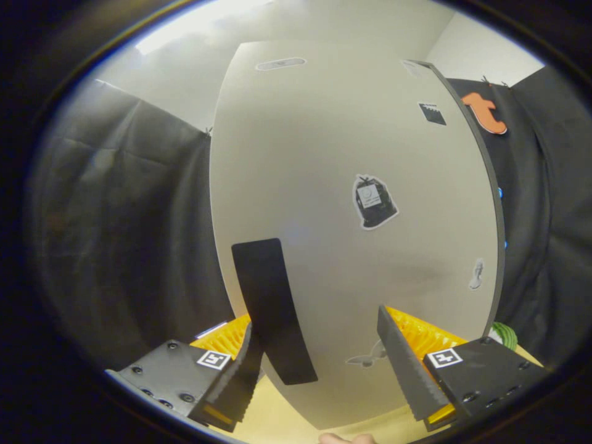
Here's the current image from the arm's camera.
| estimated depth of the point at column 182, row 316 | 0.586 meters. |
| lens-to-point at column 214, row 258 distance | 0.786 meters. |
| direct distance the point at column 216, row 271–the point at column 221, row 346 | 0.762 meters. |
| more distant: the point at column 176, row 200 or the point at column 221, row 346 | The point at column 176, row 200. |
